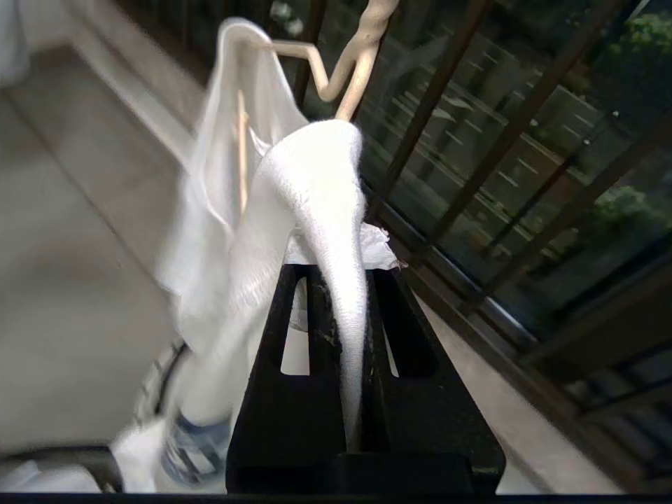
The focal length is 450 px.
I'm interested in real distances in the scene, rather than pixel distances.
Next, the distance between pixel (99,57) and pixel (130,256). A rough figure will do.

About 67 cm.

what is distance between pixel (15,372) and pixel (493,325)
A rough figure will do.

About 97 cm.

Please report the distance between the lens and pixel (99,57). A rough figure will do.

About 130 cm.

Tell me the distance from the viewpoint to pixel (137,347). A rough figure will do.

About 98 cm.

